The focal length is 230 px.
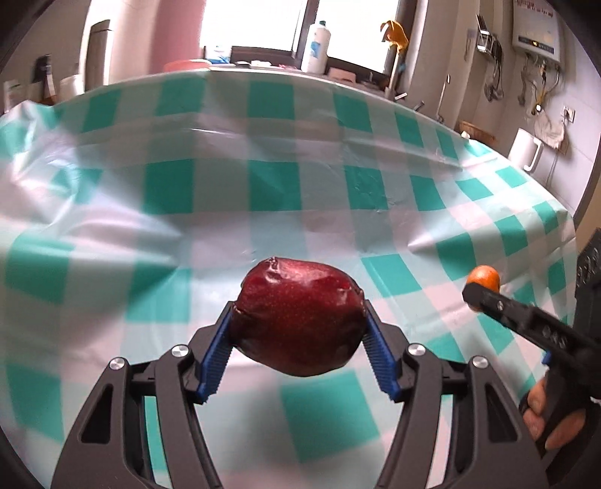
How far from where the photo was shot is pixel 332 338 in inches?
3.42

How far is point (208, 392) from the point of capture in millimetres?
65

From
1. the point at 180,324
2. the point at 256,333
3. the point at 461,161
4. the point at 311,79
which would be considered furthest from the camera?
the point at 461,161

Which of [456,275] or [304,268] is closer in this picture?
[304,268]

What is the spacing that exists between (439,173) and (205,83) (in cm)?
37.0

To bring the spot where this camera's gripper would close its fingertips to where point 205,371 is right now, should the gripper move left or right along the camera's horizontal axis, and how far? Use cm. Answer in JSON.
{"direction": "left", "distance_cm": 3.3}

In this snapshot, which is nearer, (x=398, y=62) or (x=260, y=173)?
(x=260, y=173)

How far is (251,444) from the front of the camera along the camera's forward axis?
0.312 ft

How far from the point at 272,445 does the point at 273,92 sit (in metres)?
0.33

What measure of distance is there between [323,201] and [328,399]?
0.20 metres

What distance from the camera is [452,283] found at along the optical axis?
0.23m

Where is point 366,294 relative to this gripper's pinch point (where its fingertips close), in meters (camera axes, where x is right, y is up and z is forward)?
(0.061, -0.008, 0.070)

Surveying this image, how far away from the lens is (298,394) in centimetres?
12.6

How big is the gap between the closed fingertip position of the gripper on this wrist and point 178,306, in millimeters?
97

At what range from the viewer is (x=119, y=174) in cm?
18.1

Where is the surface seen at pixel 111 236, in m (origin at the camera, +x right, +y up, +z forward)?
(-0.158, 0.009, 0.148)

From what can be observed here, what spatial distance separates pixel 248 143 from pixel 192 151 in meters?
0.06

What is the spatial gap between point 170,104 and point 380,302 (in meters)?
0.30

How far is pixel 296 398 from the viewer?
0.12m

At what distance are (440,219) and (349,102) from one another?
0.670ft

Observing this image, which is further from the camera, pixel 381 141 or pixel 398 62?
pixel 398 62

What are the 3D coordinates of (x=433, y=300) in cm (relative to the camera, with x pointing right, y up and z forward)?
(13.8, -5.5, 20.6)

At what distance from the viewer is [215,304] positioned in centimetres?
16.7

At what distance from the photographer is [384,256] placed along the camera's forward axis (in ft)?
0.82

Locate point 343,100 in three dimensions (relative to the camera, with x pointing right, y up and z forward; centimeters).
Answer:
(5.9, 19.9, 26.5)

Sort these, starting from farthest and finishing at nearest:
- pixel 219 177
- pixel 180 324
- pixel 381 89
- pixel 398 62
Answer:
pixel 381 89 > pixel 398 62 > pixel 219 177 > pixel 180 324

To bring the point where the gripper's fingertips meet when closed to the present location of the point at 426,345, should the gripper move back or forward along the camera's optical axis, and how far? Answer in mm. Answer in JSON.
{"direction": "forward", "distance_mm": 34}
